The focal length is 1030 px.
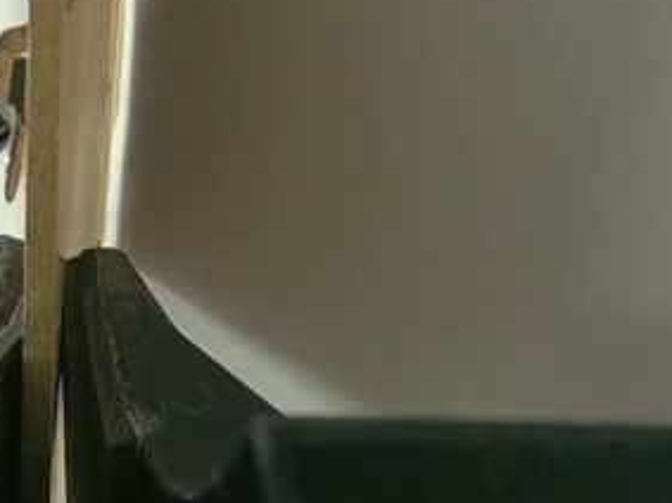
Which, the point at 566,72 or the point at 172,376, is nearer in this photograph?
the point at 172,376

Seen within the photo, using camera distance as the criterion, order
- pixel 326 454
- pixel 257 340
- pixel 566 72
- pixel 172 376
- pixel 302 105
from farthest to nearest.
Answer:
pixel 257 340 → pixel 302 105 → pixel 566 72 → pixel 172 376 → pixel 326 454

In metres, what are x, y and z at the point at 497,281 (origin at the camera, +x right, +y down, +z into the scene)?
(0.041, 0.007, 0.297)

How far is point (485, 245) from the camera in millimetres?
298

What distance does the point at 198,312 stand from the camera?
0.432 metres

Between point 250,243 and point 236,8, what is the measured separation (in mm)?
88

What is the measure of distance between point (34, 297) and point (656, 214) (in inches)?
7.20

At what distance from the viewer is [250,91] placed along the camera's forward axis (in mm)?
381

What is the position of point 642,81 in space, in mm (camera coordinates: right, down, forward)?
(67, -39, 253)

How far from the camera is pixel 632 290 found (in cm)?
26.4

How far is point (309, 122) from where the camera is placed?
1.165 feet

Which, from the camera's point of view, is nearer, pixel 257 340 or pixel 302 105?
pixel 302 105

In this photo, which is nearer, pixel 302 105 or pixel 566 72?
pixel 566 72

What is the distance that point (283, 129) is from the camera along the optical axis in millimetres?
367

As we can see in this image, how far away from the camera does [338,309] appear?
353 mm

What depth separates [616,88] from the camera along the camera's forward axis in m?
0.259

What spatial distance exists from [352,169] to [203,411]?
25.8cm

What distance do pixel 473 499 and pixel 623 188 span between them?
0.236 metres

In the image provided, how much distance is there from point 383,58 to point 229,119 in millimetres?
92

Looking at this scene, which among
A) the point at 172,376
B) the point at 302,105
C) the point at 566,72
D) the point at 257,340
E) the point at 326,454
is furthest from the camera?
the point at 257,340

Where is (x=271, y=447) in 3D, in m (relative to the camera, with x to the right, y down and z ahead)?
(-0.002, 0.007, 0.036)

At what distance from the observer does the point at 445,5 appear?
0.979 feet

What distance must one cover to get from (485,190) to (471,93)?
0.027m
